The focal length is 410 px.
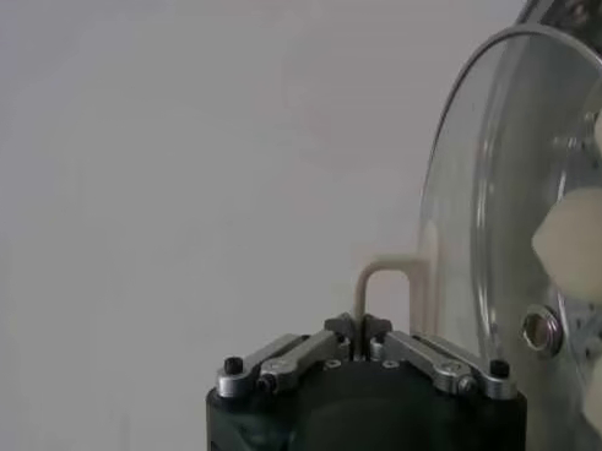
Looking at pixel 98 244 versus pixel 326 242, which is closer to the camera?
pixel 326 242

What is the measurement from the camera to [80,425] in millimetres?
534

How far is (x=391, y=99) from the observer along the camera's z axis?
498 mm

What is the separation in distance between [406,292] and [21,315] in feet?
1.644

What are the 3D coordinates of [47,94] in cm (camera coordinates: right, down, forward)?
(-33.4, -17.2, 56.0)

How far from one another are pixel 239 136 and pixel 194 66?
111 millimetres

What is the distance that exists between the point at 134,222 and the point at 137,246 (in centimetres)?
3.2

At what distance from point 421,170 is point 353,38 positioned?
0.188m

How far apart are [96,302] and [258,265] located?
218 millimetres

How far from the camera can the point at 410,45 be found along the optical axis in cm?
50.0

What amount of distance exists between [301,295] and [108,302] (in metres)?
0.250

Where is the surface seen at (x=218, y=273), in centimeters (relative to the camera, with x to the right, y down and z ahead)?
(-10.2, 6.1, 51.6)

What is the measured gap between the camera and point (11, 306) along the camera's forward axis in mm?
559

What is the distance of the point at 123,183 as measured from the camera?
54.0cm

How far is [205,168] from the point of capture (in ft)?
1.718

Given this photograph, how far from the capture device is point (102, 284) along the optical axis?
1.764 ft

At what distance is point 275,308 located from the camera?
1.650 ft

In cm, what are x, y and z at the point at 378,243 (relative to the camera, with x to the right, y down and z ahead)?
(9.5, 2.2, 48.8)

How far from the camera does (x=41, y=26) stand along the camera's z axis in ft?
1.859
